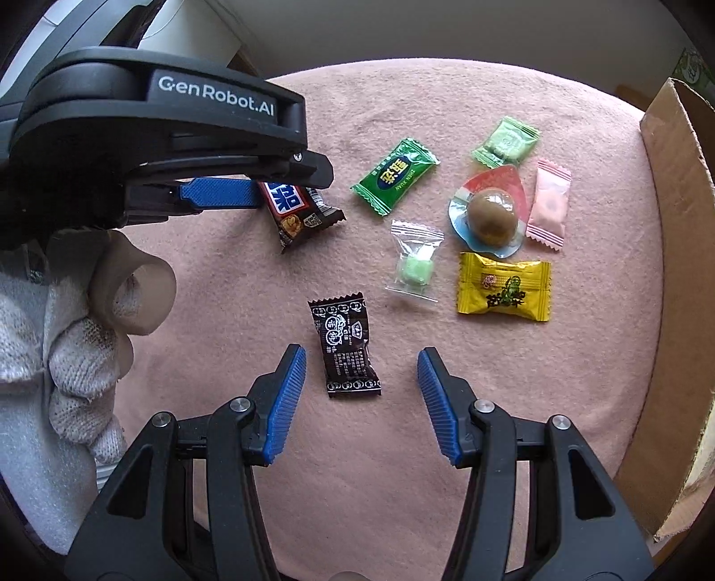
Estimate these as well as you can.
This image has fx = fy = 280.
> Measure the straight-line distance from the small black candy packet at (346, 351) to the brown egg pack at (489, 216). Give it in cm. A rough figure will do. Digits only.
9
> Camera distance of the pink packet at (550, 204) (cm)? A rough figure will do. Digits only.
11
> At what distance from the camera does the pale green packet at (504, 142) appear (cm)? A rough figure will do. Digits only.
12
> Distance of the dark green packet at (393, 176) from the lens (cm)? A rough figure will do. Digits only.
13
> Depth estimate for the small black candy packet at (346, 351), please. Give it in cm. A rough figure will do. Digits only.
12
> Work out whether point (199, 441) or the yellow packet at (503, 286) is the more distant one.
yellow packet at (503, 286)
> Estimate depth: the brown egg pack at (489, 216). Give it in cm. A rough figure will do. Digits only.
11
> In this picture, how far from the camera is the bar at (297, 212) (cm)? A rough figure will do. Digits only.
14
